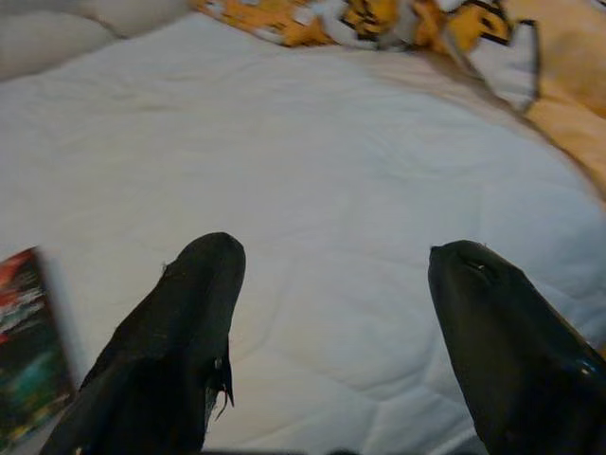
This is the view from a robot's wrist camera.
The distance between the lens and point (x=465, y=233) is 35.0 cm.
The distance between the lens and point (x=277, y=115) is 56.1 cm.
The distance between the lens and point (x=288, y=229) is 38.1 cm.
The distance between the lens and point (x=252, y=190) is 43.9 cm.
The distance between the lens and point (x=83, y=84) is 85.1 cm.
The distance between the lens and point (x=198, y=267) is 8.0 cm.
